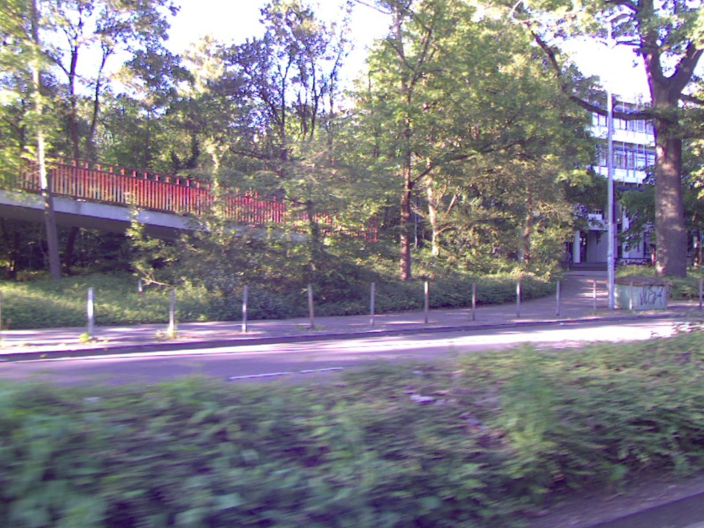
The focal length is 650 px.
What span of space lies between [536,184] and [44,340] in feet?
61.7

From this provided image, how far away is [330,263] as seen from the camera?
18298 mm

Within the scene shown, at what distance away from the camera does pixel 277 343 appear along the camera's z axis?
1158 centimetres

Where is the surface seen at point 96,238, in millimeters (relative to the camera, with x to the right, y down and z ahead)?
(-11833, -1105, 29144)

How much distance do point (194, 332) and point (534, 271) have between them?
52.8 ft

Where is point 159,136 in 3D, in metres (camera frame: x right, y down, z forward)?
(-9.61, -6.08, 31.55)

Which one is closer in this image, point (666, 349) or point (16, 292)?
point (666, 349)

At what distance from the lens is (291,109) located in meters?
31.0

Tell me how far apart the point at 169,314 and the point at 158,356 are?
2401mm

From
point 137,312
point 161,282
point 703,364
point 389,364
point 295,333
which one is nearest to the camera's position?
point 703,364

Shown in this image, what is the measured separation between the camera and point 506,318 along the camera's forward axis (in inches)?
652

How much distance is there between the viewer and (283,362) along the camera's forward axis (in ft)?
30.8

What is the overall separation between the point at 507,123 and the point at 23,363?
1361 cm

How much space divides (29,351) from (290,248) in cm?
951

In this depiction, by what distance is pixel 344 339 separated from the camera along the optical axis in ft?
40.8

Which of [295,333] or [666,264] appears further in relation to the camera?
[666,264]

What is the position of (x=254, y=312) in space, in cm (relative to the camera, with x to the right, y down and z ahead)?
(-238, 113, 1573)

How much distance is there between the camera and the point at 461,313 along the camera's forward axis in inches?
659

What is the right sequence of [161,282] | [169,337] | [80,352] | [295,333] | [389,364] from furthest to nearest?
1. [161,282]
2. [295,333]
3. [169,337]
4. [80,352]
5. [389,364]

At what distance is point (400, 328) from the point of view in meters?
14.5

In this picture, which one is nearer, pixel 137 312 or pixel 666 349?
pixel 666 349

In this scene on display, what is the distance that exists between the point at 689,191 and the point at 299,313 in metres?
34.9

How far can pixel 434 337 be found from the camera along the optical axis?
12.5m
